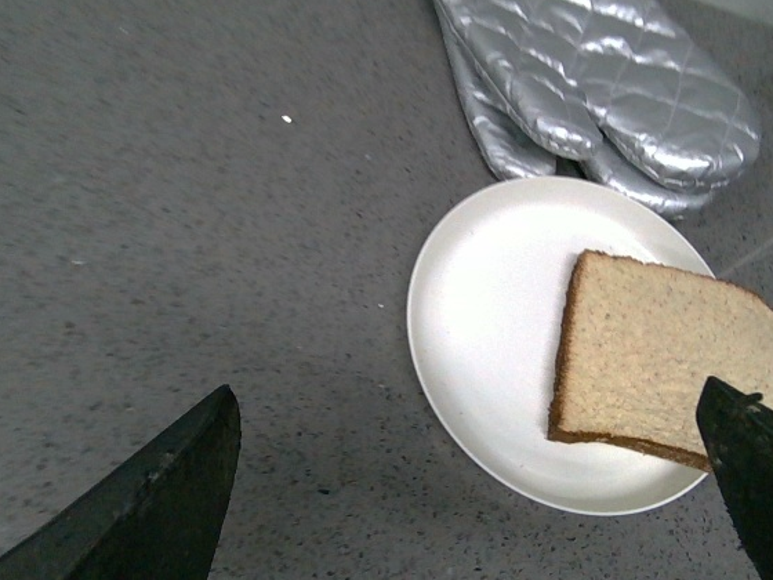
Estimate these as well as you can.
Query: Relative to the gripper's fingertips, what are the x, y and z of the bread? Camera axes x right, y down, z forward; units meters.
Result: 0.115, -0.003, 0.186
